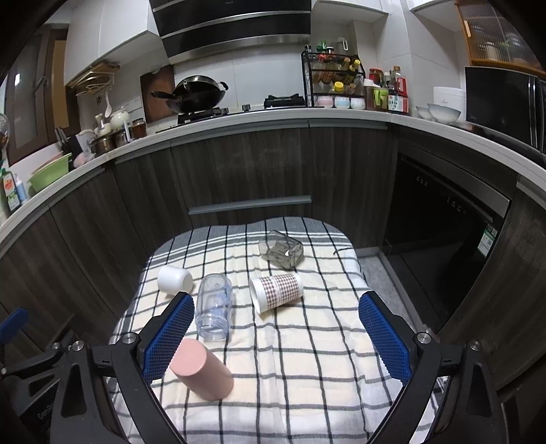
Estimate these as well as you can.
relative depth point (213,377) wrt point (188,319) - 0.120 meters.
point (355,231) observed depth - 1.032 meters.
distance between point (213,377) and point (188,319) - 0.188 meters.
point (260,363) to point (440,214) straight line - 0.685 meters.
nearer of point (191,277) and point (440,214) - Point (191,277).
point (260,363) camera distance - 0.298 meters.
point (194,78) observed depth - 0.744 meters.
